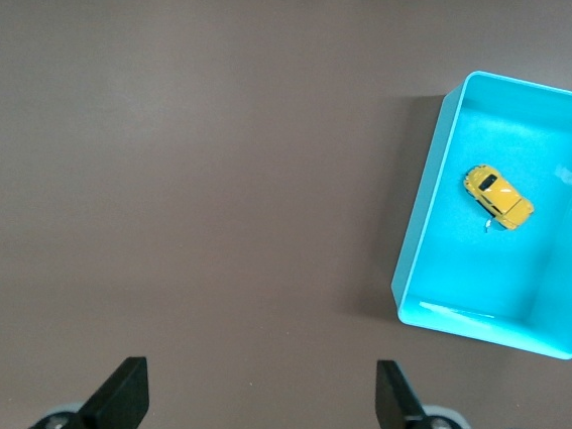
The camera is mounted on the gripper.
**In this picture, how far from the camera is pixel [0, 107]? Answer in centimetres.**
approx. 60.1 centimetres

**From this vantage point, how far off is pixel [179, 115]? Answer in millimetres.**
approx. 586 millimetres

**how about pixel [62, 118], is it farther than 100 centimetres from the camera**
no

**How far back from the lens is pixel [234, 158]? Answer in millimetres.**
approx. 590 millimetres

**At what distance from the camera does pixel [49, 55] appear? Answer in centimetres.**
approx. 58.5 centimetres

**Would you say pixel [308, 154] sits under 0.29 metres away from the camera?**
no

